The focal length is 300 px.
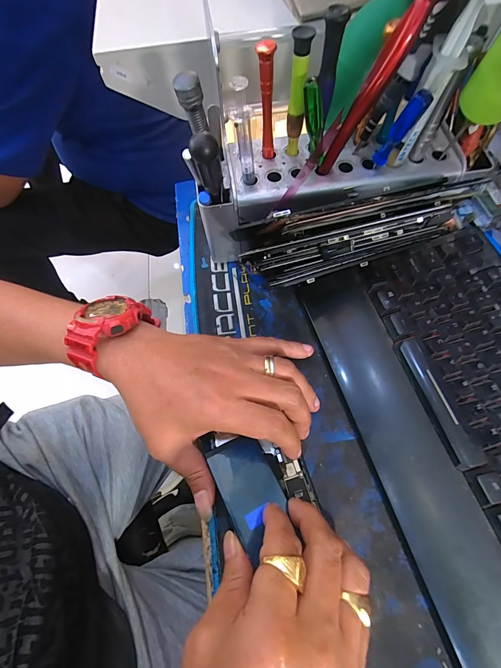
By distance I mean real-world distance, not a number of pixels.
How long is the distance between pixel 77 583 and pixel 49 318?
0.27m

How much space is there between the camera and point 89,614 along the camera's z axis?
0.31 metres

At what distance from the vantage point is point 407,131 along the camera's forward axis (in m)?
0.22

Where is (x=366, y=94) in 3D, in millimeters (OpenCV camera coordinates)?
(81, -168, 211)

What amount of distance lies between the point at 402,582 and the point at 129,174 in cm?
81.7

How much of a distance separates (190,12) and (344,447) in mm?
695

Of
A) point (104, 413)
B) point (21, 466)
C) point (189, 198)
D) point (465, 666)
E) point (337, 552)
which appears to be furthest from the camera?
point (104, 413)

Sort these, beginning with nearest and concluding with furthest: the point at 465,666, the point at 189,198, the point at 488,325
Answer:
the point at 465,666
the point at 488,325
the point at 189,198

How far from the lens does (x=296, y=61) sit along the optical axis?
20.6 cm

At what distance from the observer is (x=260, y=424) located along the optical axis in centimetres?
20.7

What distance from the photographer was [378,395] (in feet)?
0.85

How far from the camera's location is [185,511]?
78.8 centimetres

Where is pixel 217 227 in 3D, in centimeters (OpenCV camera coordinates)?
(-3.0, -9.7, 27.5)

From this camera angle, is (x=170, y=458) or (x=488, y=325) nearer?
(x=170, y=458)

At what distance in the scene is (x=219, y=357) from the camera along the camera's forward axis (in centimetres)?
23.6

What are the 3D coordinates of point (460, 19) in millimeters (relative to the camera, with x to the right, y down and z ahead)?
(120, -180, 173)

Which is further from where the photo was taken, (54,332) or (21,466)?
(21,466)

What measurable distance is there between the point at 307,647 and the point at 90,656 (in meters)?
0.30

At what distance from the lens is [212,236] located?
0.29m

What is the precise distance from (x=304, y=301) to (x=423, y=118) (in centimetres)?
16.6

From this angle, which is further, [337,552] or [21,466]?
[21,466]

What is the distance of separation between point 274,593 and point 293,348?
165 mm

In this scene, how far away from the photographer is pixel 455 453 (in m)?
0.23
